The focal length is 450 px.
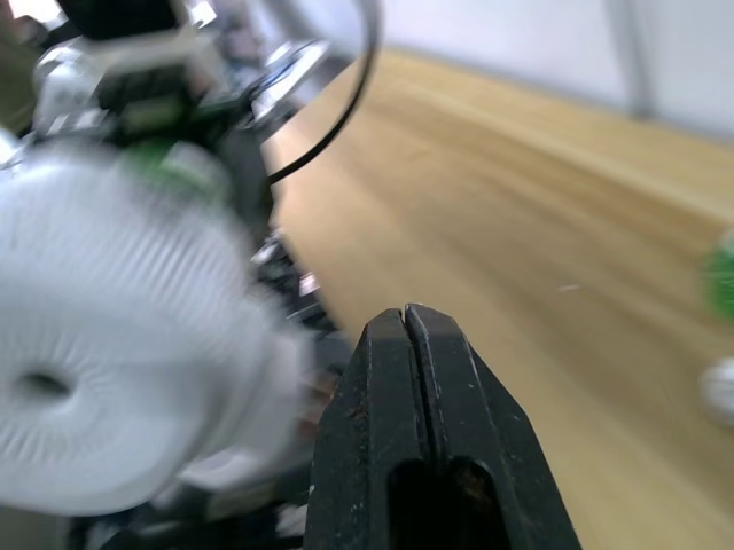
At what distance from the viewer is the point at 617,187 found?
32.3 cm

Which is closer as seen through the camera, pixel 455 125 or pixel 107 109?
pixel 107 109

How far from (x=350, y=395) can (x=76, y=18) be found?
0.165 m

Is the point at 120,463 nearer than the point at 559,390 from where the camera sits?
Yes

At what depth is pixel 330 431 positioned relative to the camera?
0.063m

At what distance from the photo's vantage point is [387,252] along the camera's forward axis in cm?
40.5

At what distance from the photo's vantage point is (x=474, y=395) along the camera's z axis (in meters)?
0.065

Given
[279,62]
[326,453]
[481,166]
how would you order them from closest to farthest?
[326,453]
[481,166]
[279,62]

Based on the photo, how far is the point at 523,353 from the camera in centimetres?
28.3

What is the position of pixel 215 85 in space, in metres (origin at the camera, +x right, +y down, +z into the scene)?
(-0.055, -0.069, 0.158)

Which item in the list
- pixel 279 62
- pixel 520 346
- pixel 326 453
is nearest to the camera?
pixel 326 453

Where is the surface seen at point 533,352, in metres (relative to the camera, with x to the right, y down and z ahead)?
(0.104, 0.046, 0.280)

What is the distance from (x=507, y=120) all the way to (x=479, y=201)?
0.348 feet

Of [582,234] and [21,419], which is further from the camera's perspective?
[582,234]

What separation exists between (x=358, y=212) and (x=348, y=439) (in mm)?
411

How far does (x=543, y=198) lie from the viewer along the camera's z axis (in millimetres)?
351

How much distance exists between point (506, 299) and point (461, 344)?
251 millimetres

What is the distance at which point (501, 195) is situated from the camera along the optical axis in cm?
37.7

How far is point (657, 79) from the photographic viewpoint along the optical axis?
343mm

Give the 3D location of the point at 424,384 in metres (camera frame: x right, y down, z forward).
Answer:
(0.009, 0.016, 0.067)

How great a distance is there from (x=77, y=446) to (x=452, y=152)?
0.410 meters

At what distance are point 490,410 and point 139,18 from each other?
0.563ft

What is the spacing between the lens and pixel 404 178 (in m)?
0.460
